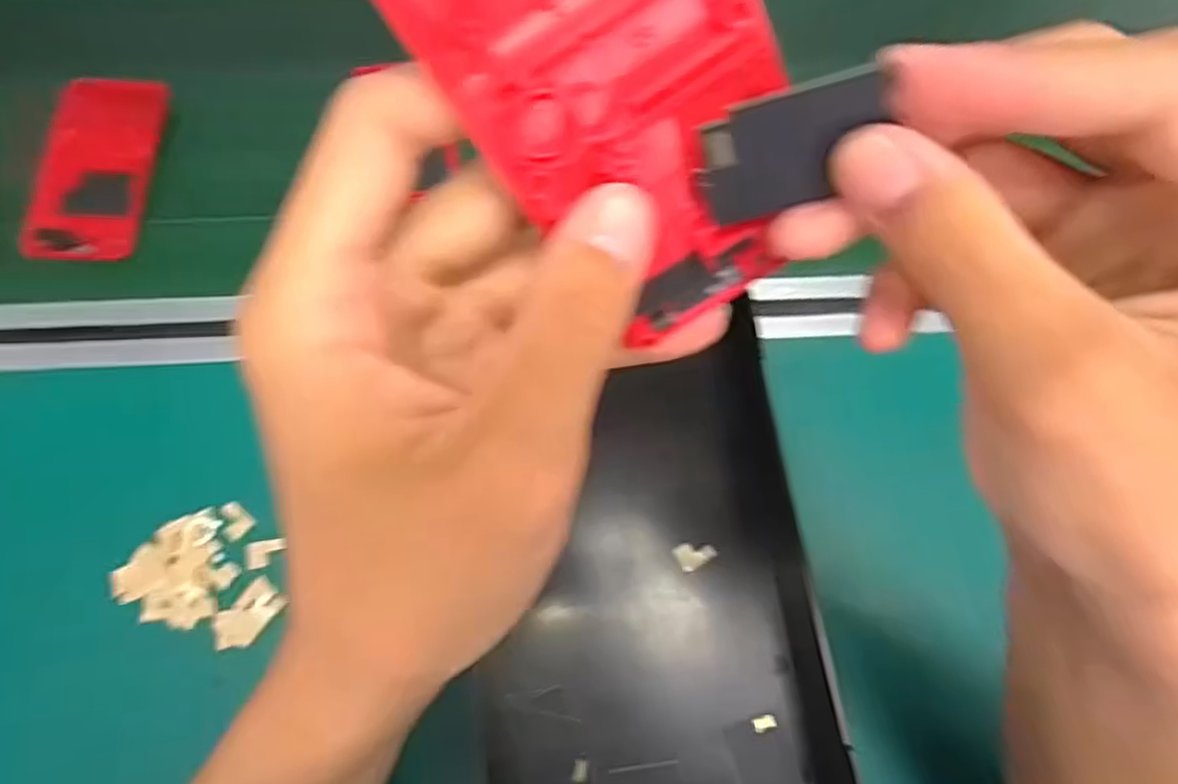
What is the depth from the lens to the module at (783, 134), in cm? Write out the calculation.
Opposite edges: (698, 184), (893, 116)
Physical span across the view ≈ 4.4 cm
Span in the image = √((893 − 698)² + (184 − 116)²) = 207 px
Focal length ≈ 730 px
Distance from the camera = focal length × physical span ÷ span in the image = 730 × 4.4 ÷ 207 = 15.5 cm
